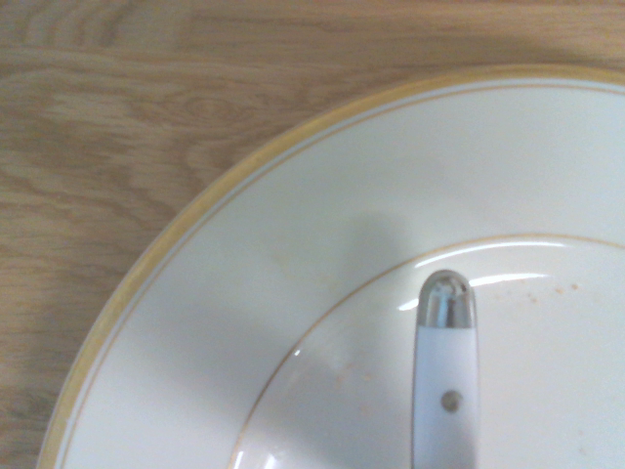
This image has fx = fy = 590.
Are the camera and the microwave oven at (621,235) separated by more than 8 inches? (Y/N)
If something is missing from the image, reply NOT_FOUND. NOT_FOUND
Give the pixel coordinates of a plate. If something is missing from the image, reply NOT_FOUND. (243,224)
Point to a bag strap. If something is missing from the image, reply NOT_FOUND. NOT_FOUND
how far away is point (288,24) from the camera in this shot 7.0 inches.
What's the distance from my viewpoint to point (217,99)? 6.9 inches.
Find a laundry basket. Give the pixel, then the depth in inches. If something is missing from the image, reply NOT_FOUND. NOT_FOUND
